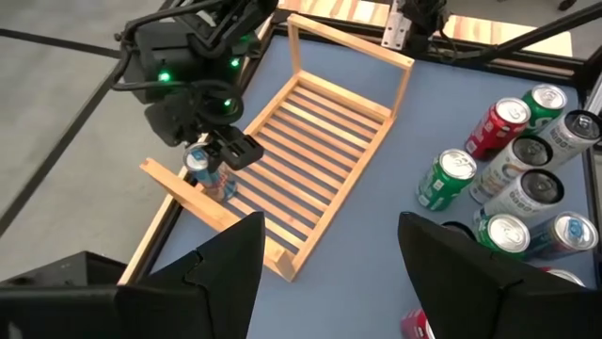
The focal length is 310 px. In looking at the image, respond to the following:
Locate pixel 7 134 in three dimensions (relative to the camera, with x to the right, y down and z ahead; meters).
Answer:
(-1.660, -0.215, 1.687)

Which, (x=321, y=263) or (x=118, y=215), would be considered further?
(x=118, y=215)

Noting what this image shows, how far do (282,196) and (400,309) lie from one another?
28.2 centimetres

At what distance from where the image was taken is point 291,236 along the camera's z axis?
0.55 meters

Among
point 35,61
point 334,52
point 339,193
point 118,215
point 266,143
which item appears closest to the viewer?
point 339,193

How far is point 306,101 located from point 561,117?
46.9cm

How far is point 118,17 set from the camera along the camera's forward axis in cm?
216.2

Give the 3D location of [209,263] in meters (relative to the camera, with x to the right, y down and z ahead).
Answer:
(-0.021, 0.020, 0.068)

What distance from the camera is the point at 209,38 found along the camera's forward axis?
0.32 meters

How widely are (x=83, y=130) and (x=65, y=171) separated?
266mm

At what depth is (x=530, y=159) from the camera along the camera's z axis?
0.44m

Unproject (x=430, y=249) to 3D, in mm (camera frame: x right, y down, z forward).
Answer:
(35, 21, 84)

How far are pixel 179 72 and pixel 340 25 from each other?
63.2 centimetres

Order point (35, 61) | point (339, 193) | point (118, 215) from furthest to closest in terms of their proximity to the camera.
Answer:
point (35, 61) > point (118, 215) > point (339, 193)

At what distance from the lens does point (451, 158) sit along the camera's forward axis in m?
0.47

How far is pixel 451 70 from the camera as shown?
0.74 meters

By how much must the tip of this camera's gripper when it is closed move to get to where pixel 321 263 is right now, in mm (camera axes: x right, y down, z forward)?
(20, 138, 421)

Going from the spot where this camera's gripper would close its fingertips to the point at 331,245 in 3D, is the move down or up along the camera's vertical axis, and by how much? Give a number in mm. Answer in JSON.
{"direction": "down", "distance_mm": 110}

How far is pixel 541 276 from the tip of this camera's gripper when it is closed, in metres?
0.06

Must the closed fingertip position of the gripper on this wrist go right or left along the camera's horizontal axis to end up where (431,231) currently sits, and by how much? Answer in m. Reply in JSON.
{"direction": "right", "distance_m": 0.027}

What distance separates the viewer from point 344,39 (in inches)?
21.94

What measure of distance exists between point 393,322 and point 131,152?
61.25 inches

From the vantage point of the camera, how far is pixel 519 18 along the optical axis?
191.2 cm

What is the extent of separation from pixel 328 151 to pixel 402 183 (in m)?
0.16

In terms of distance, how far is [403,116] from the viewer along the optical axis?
2.225 ft

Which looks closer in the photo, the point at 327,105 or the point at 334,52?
the point at 327,105

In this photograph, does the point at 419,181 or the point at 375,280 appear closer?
the point at 375,280
